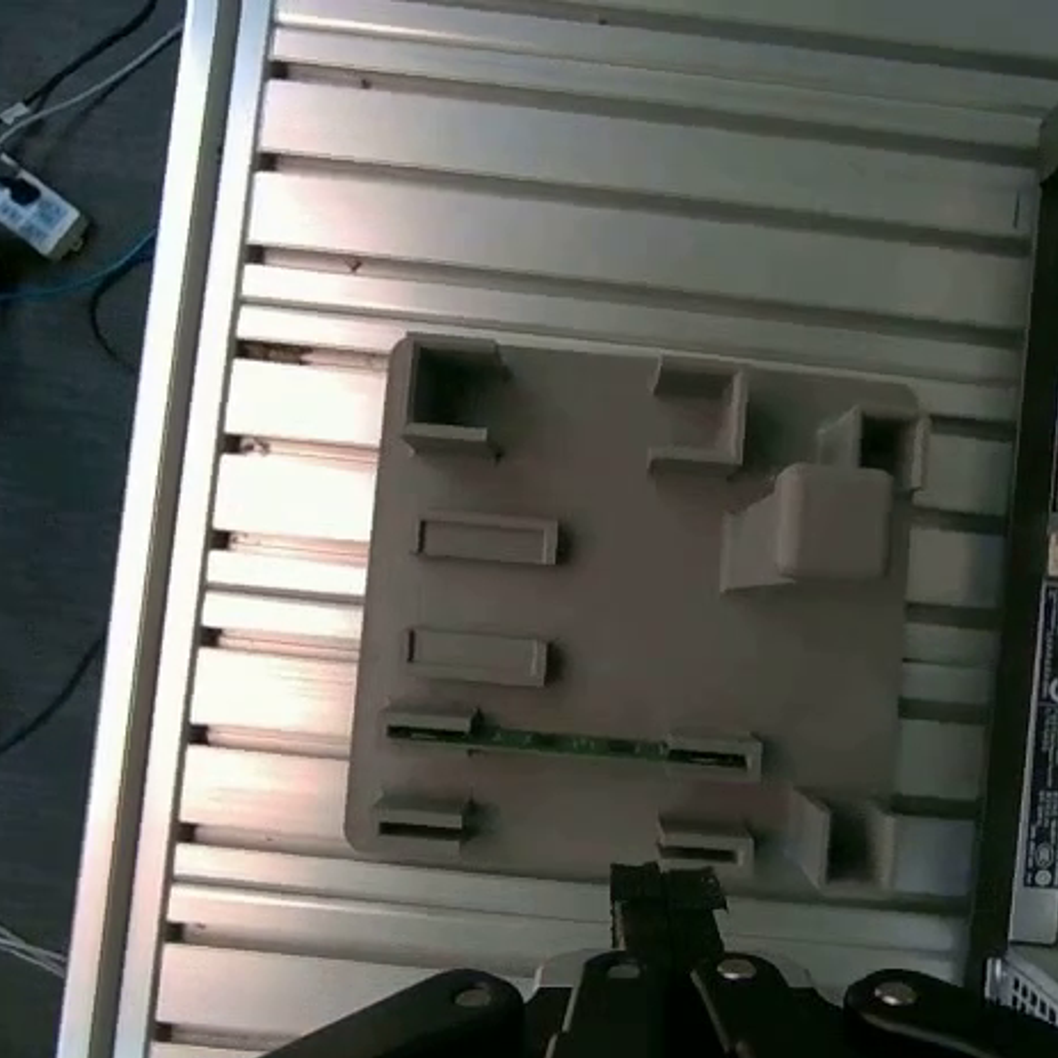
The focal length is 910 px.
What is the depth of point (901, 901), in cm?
37.1
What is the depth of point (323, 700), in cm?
36.7
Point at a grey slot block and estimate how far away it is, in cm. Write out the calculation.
Pixel: (497, 538)
Edge pixels: (417, 532), (559, 544)
Apparent span = √((559 − 417)² + (544 − 532)²) = 143 px
Actual span ≈ 5.6 cm
Distance = focal length × actual span / apparent span = 910 × 5.6 / 143 = 35.6 cm
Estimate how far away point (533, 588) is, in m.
0.363
